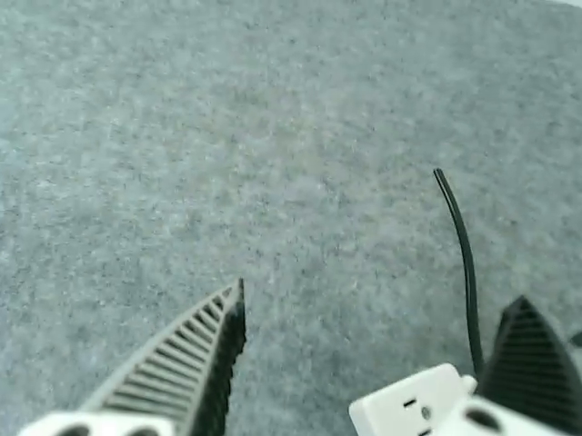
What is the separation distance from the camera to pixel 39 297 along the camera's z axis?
0.686 feet

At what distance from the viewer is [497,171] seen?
0.242 meters

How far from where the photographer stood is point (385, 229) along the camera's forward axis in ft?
0.739

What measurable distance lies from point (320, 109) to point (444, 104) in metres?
0.080

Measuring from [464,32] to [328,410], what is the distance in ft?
0.888

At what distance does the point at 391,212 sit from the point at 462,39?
0.155 metres

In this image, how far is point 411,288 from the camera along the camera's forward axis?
210 mm

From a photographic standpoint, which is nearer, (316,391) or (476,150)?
(316,391)

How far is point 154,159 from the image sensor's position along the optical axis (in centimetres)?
24.8

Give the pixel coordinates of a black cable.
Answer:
(467,263)

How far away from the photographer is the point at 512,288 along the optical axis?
0.209 metres

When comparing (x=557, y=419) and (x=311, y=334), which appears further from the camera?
(x=311, y=334)

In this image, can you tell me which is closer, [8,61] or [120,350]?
[120,350]

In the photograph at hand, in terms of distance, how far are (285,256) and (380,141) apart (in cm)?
9.6

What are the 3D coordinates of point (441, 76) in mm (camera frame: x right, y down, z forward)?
(102, -96, 277)

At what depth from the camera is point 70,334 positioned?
20.0 cm

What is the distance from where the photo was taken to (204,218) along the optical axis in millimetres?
229

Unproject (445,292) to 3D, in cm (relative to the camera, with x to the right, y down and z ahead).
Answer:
(7.9, 3.7, 20.9)
